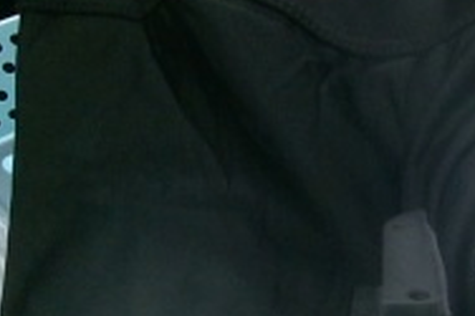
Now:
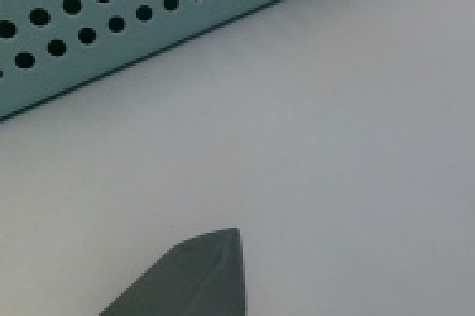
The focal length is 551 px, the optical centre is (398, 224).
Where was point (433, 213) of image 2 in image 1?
out of view
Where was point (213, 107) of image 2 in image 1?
hidden
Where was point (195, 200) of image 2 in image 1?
hidden
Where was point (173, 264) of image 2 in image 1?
on the gripper
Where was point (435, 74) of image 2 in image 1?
hidden
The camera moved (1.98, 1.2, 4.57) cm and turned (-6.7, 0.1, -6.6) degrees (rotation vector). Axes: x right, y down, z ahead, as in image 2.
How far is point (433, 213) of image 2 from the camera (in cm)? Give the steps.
Match in image 1: out of view, so can't triangulate
Estimated depth: about 20.7 cm
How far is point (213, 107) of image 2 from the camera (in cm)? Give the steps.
Match in image 1: hidden, so can't triangulate
Estimated depth: about 26.0 cm
